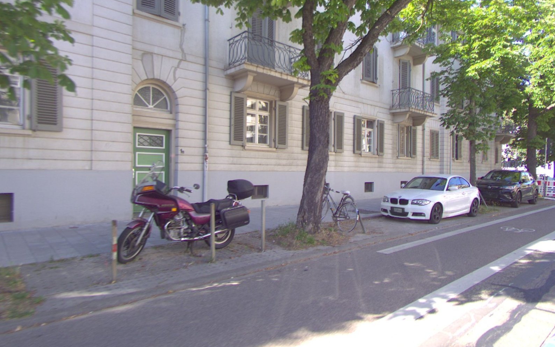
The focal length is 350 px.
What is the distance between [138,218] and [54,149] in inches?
155

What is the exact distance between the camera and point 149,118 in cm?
966

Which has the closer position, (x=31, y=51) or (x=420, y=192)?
(x=31, y=51)

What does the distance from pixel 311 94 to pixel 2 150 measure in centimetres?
657

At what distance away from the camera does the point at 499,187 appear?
14991mm

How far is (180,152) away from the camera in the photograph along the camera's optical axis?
33.3 feet

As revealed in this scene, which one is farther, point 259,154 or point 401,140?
point 401,140

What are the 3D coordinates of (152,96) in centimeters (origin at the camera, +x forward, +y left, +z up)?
(1153, 416, 247)

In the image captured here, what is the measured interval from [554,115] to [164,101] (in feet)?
81.7

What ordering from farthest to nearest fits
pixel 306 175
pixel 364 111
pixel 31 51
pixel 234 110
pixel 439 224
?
pixel 364 111, pixel 234 110, pixel 439 224, pixel 306 175, pixel 31 51

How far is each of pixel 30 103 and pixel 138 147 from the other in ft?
8.99

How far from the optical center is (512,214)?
39.5 feet

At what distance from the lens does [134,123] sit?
31.0 feet

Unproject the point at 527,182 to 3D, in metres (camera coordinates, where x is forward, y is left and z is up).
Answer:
(15.48, -11.24, -0.39)

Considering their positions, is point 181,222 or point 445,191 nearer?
point 181,222

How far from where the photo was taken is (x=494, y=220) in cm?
1071

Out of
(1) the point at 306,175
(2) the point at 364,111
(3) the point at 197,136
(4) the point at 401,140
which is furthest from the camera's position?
(4) the point at 401,140

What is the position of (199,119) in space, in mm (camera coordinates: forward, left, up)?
(10527, 2353, 1564)

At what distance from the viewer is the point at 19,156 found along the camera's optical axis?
7.47 metres

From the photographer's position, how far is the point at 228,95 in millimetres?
11145

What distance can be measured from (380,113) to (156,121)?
11.2 meters

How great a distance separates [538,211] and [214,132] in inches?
492

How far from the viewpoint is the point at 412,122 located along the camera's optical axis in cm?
1906
